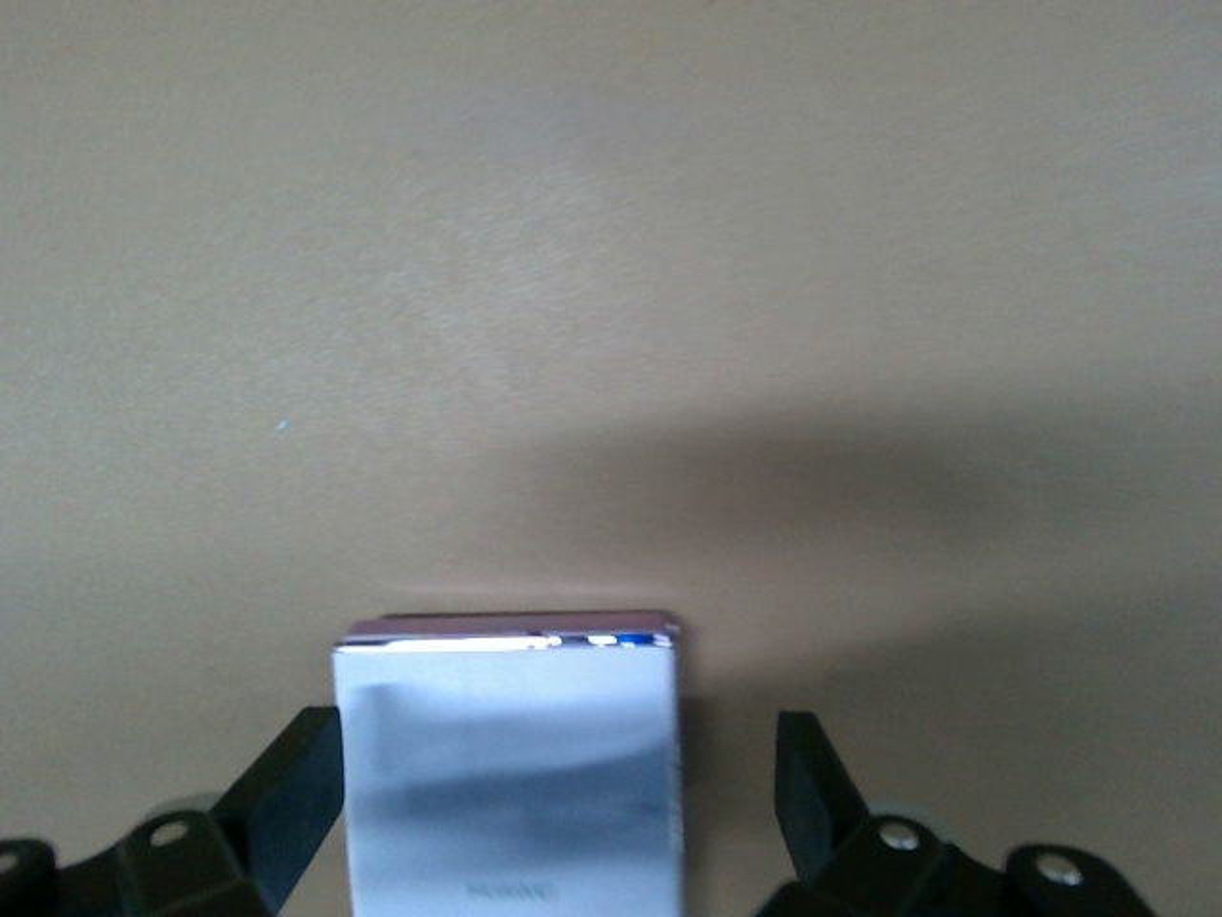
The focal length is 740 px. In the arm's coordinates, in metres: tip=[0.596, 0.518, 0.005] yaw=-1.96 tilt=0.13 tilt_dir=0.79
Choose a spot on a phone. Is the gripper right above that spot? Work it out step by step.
Phone: pixel (510, 774)
Spot straight below the gripper: (567, 730)
Error right in the image ≈ -0.010 m
Error up in the image ≈ -0.006 m
Image right, in the arm's axes = (cos(yaw), sin(yaw)) = (cos(-1.96), sin(-1.96)) = (-0.379, -0.925)
Image up, in the arm's axes = (-sin(yaw), cos(yaw)) = (0.925, -0.379)
Move = error right × image right + error up × image up = -0.010 × (-0.379, -0.925) + (-0.006) × (0.925, -0.379) = (-0.002, 0.012) m
Goal = tip + move = (0.596, 0.518) + (-0.002, 0.012) = (0.594, 0.530) m
Length of the move = √((-0.002)² + 0.012²) = 0.012 m
Lined up (within 0.02 m)? 0.012 < 0.02, so yes
